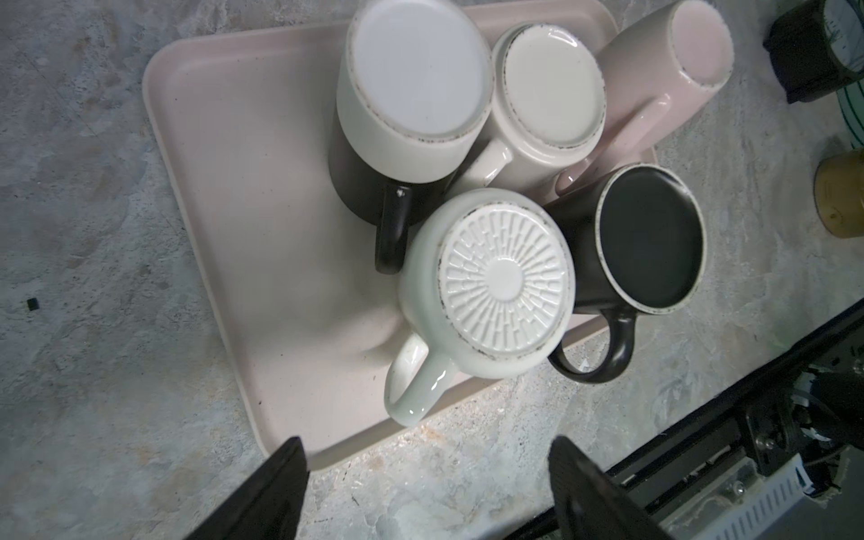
Operator: with the tray at x=210, y=187 as reference, is the upside-down ribbed mug at x=505, y=280 up or down in the image
Robot: down
Operator: Direction check: does moving the tray at x=210, y=187 to the upside-down ribbed mug at x=505, y=280 mean going left or right in the image?
Robot: right
Operator: Is the gripper's fingertip position short of the tray at x=210, y=187 after moving 25 centimeters forward?
Robot: nope
